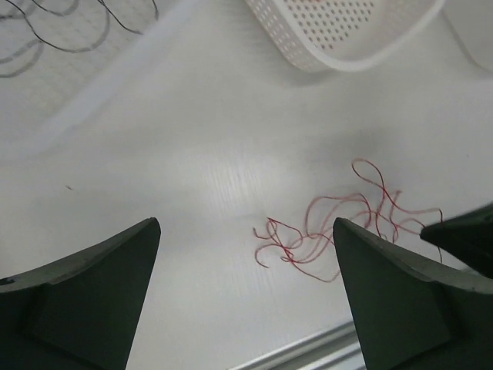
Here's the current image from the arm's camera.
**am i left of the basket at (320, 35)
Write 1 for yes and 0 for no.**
1

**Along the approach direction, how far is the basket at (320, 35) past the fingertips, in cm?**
roughly 34 centimeters

